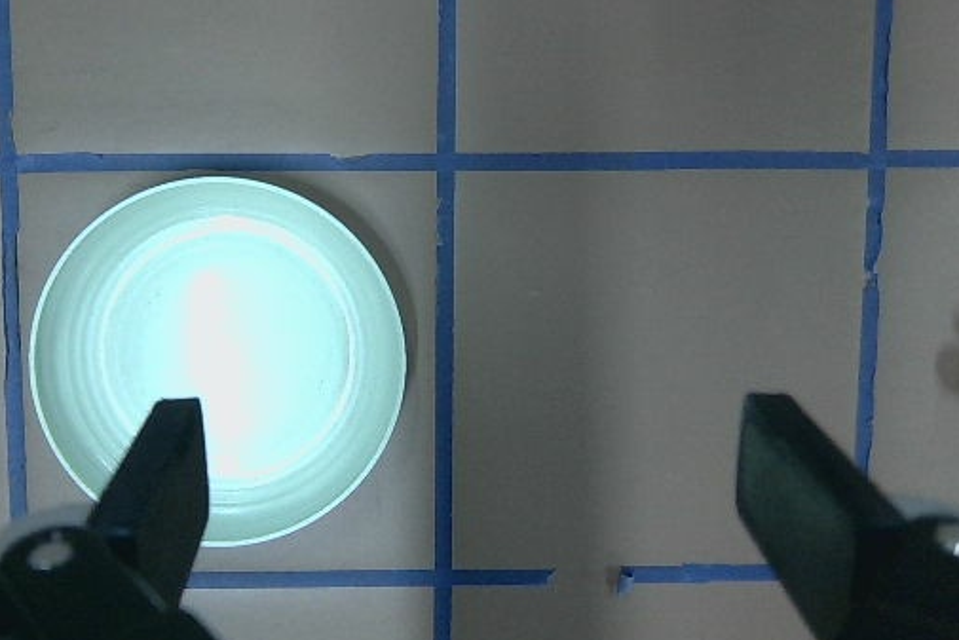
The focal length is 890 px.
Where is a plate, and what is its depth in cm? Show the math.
Pixel: (221, 289)
Edge pixels: (48, 283), (392, 429)
Size in the image = sqrt((392 - 48)**2 + (429 - 283)**2) = 374 px
True size ~ 19.9 cm
Distance = focal length * true size / size in the image = 890 * 19.9 / 374 = 47.4 cm
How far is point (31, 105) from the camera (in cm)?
48.0
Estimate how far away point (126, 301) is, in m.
0.480
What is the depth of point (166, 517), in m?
0.123
